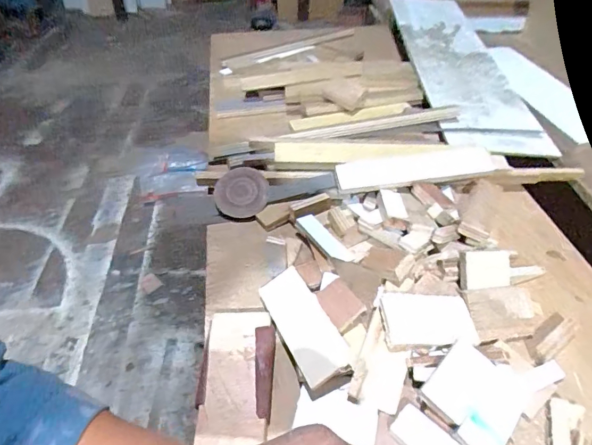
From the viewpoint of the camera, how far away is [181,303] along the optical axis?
57.14 inches

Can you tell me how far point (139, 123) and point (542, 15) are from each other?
1.76 m

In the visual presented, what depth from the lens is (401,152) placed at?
64.5 centimetres

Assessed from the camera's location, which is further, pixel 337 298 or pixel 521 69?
pixel 521 69

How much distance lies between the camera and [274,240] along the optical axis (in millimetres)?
521

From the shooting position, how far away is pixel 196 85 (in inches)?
91.86

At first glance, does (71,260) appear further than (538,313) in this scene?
Yes

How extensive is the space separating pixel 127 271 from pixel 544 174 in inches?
54.13

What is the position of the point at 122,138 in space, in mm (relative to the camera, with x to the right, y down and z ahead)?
(-865, -418, 2032)

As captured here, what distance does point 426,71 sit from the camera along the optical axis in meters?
0.87

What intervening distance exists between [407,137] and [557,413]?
0.47 metres

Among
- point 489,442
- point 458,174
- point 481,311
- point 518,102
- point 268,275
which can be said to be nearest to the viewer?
point 489,442

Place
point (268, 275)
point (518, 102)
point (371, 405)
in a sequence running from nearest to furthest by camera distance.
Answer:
point (371, 405), point (268, 275), point (518, 102)

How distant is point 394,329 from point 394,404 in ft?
0.25

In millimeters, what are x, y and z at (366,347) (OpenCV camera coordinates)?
(79, 140, 466)

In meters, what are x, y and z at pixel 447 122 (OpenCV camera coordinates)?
(0.273, -0.181, 0.743)

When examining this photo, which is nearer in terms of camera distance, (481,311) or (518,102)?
(481,311)

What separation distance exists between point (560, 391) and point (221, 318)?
1.267 ft

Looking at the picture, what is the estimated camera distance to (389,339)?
0.46 metres

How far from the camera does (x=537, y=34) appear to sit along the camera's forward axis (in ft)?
3.50

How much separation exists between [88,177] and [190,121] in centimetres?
57.1

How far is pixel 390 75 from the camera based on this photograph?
859 millimetres

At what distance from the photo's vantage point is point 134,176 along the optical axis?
180.5cm
